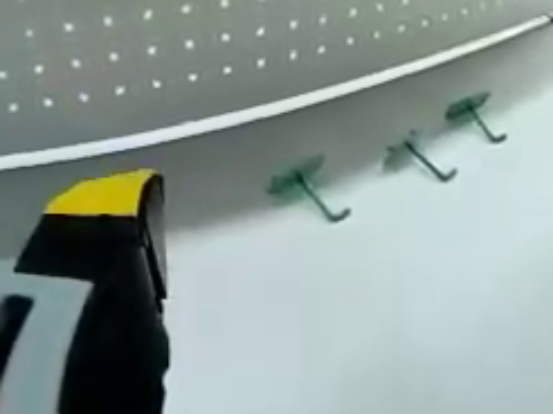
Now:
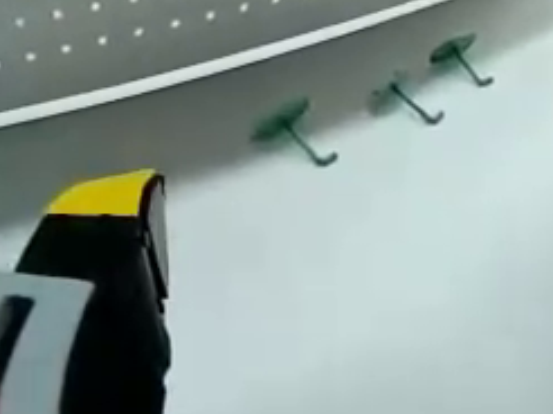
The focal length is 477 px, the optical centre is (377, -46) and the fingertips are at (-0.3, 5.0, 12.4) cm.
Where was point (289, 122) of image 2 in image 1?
[303, 178]
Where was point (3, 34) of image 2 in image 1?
[21, 79]
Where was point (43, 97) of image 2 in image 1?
[60, 142]
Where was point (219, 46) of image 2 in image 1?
[235, 99]
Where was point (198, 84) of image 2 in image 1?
[215, 136]
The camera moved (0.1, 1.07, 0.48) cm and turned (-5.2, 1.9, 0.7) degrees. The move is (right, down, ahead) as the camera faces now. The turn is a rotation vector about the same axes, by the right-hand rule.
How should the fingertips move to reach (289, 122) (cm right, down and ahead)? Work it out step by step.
In image 1: (303, 178)
Lens distortion: too large to triangulate
Estimated depth: about 29.3 cm
Right of the camera: about -5.7 cm
Down from the camera: about 10.9 cm
Offset = (right, down, depth) - fingertips = (-5.7, 10.9, 29.3) - (-0.3, 5.0, 12.4) = (-5.4, 5.9, 16.9) cm
Would the fingertips close on that exact spot? no
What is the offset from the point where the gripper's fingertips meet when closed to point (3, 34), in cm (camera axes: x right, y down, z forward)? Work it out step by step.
In image 1: (21, 79)
Lens distortion: too large to triangulate
Estimated depth: about 22.0 cm
Right of the camera: about -22.7 cm
Down from the camera: about 4.9 cm
Offset = (right, down, depth) - fingertips = (-22.7, 4.9, 22.0) - (-0.3, 5.0, 12.4) = (-22.4, -0.1, 9.6) cm
Would the fingertips close on that exact spot? no
